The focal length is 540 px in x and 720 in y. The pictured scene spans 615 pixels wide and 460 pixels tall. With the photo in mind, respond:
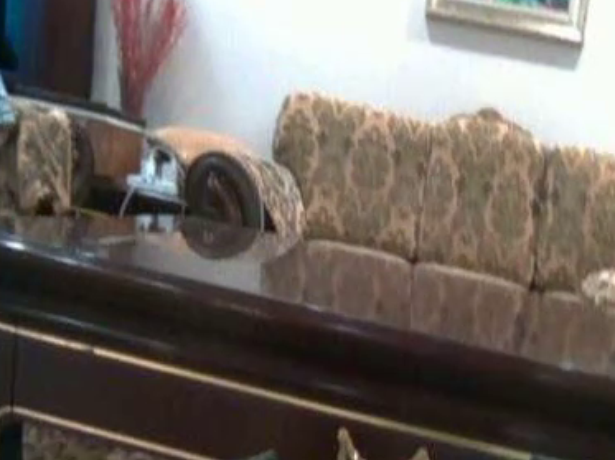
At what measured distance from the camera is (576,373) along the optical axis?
630 millimetres

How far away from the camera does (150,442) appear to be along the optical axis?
815 mm

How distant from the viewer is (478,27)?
8.721ft

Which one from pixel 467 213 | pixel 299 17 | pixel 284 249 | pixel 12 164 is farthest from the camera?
pixel 299 17

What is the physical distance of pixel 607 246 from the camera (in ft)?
7.155

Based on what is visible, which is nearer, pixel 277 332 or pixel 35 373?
pixel 277 332

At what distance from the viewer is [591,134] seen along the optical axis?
253.1 centimetres

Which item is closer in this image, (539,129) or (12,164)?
(12,164)

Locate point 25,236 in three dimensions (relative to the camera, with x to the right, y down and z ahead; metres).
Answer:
(-0.414, 0.010, 0.853)

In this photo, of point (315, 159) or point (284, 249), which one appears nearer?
point (284, 249)

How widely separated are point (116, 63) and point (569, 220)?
2423 millimetres

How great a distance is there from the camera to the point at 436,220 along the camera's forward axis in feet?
7.825

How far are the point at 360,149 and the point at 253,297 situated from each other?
5.958ft

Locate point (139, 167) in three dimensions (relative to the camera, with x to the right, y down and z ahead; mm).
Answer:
(-725, -200, 2477)

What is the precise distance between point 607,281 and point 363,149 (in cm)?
113.8

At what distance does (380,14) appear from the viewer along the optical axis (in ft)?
9.104

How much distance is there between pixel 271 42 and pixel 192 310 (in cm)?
229.4

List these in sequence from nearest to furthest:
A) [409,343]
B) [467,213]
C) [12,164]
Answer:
[409,343]
[12,164]
[467,213]

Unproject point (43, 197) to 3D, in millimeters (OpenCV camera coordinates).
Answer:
(-706, -62, 1558)

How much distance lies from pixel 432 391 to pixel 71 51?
9.122 feet

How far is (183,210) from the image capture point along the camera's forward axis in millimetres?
2103

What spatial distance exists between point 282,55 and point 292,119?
0.431m

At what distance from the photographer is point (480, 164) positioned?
2380mm
